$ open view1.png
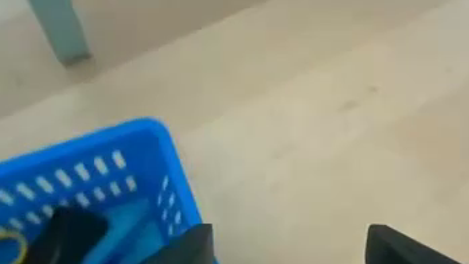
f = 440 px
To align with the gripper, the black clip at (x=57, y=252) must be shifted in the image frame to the right.
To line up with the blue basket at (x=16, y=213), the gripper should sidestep left.
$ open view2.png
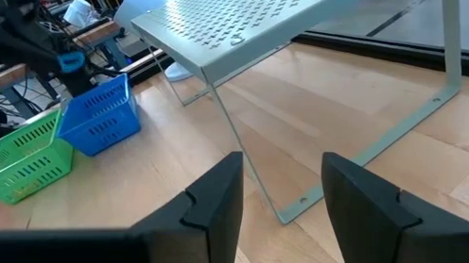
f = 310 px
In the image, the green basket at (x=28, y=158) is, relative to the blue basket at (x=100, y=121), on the left.
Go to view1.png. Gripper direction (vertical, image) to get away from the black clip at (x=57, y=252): up.
